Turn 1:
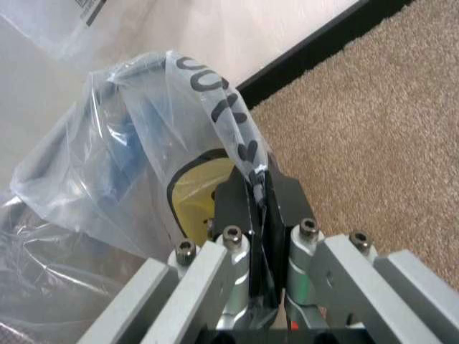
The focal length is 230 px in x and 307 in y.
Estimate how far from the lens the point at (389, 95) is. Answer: 343 millimeters
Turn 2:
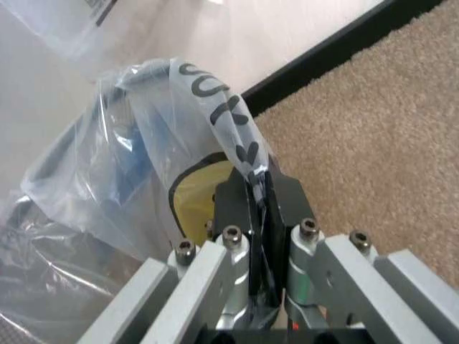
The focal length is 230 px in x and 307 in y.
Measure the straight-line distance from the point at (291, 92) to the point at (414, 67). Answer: 185 millimeters
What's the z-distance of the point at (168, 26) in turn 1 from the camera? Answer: 333 millimeters
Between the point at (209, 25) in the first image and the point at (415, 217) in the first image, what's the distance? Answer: 336 millimeters
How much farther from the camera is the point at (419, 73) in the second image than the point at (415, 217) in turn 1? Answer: 49 millimeters
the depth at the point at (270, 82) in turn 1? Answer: 433 millimeters
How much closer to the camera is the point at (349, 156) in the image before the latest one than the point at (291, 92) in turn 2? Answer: 86 millimeters
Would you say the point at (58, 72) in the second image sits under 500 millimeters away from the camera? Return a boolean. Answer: true
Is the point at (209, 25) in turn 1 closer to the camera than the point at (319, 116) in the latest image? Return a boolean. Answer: true
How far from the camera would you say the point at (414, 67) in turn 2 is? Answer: 343 millimeters
